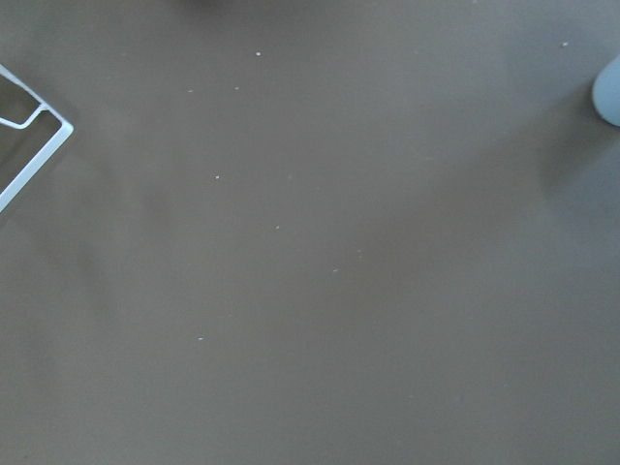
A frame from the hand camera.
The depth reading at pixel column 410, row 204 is 37 cm.
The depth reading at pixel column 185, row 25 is 38 cm.
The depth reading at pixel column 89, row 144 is 38 cm.
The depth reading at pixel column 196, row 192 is 37 cm.
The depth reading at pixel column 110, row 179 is 37 cm.
